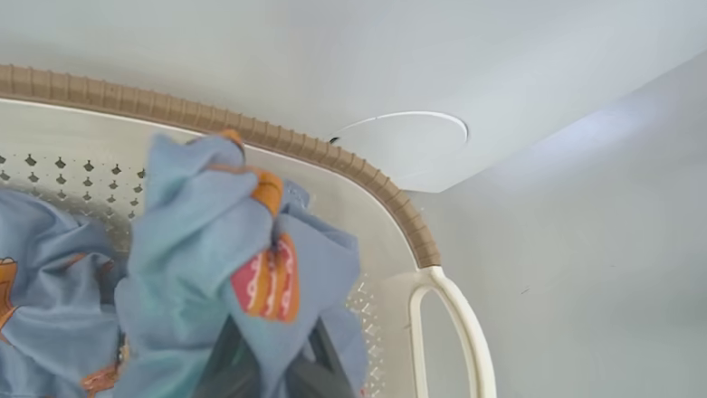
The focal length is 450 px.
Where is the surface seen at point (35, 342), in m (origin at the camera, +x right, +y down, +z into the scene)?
(-0.136, 0.062, 0.166)

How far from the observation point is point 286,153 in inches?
8.59

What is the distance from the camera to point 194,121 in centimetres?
18.9

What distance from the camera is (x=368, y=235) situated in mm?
235

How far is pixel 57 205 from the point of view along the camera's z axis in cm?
21.5

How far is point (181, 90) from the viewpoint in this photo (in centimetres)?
22.4

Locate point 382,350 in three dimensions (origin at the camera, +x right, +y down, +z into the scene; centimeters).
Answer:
(1.4, 7.8, 22.7)

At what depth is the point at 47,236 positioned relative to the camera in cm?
19.0

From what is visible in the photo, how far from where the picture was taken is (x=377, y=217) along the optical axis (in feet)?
0.757

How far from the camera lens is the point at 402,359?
21.7 centimetres

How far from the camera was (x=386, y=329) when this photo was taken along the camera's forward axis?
227 millimetres
